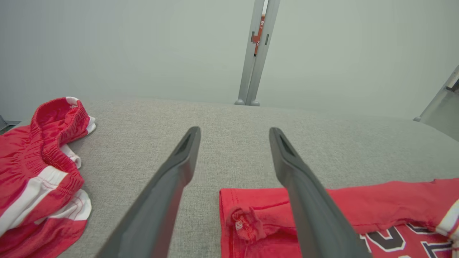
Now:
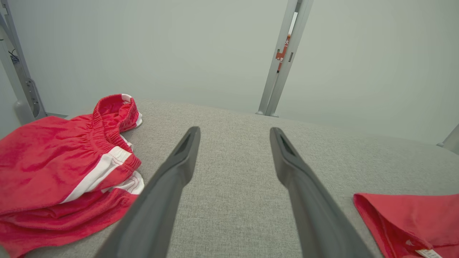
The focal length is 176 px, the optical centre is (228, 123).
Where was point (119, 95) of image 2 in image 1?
[64, 98]
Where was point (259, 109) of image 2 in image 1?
[239, 98]
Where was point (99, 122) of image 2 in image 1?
[37, 135]
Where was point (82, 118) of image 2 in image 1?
[18, 131]
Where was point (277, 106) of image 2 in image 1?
[256, 93]
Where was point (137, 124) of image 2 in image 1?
[89, 130]
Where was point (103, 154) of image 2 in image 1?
[30, 179]
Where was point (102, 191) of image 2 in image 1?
[36, 223]
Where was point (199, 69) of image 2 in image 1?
[169, 59]
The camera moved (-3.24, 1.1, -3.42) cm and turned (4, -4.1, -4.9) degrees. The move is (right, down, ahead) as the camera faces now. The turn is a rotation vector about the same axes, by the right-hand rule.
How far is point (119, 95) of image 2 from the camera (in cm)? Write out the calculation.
Same point in image 1: (64, 98)
Lens distortion: too large to triangulate
Estimated depth ≈ 30.7 cm
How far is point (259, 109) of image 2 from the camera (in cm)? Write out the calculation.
Same point in image 1: (239, 98)
Lens distortion: small
Corrected for the turn = (239, 98) rotated by (-4, 4.1, 4.9) degrees = (253, 112)
Disparity in x = 253 − 259 = -6 px, too small to triangulate
Estimated depth ≈ 76.5 cm
